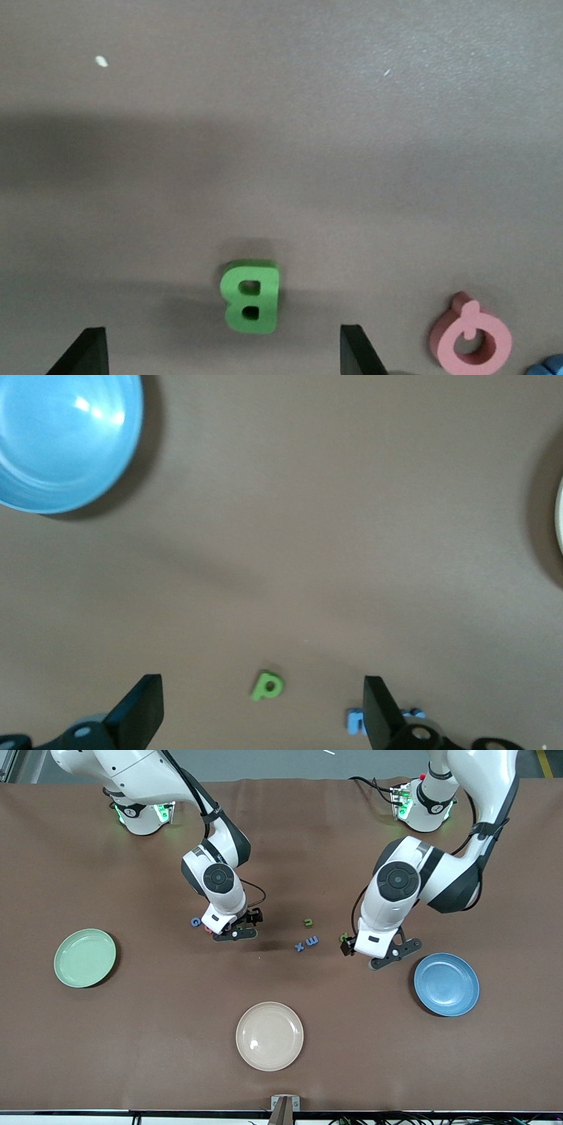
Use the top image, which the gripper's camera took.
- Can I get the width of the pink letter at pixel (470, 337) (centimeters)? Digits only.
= 3.5
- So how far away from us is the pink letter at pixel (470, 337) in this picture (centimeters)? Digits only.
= 17.7
